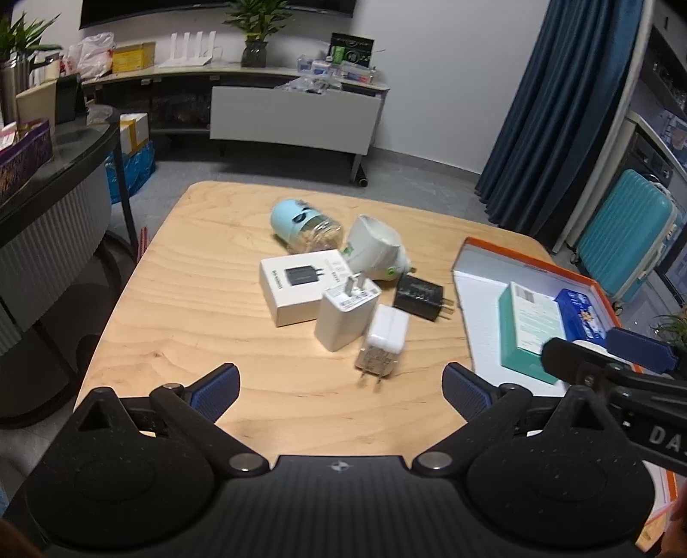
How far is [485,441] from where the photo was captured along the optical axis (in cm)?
6.6

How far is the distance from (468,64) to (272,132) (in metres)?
1.036

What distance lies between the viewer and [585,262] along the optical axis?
1.221 m

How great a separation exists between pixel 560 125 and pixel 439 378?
131.8 centimetres

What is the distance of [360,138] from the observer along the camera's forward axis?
1070 millimetres

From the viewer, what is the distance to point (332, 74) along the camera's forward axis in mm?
1015

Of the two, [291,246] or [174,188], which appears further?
[174,188]

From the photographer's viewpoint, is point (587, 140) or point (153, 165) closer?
point (587, 140)

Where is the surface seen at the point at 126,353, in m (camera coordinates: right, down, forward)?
(-0.163, 0.046, 0.201)

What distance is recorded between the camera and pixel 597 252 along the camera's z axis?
1.129 metres

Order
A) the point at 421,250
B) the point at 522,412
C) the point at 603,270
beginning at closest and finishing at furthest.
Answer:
the point at 522,412 < the point at 421,250 < the point at 603,270

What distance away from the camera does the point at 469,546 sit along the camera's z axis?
0.037 m

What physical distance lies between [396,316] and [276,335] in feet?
0.309

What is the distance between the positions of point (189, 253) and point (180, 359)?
125 mm

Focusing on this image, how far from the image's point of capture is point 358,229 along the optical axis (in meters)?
0.278

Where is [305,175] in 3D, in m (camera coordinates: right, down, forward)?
(-0.151, -0.498, 1.293)

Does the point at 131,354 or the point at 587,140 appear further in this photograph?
the point at 587,140

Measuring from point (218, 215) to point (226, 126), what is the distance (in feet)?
2.777

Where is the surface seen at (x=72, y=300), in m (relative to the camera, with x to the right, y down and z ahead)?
(-0.710, 0.020, 0.625)

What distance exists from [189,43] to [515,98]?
1.561 meters

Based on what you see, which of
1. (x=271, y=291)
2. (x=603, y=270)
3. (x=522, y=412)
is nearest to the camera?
(x=522, y=412)

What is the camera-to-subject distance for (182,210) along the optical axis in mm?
344

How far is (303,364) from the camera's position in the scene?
235 millimetres
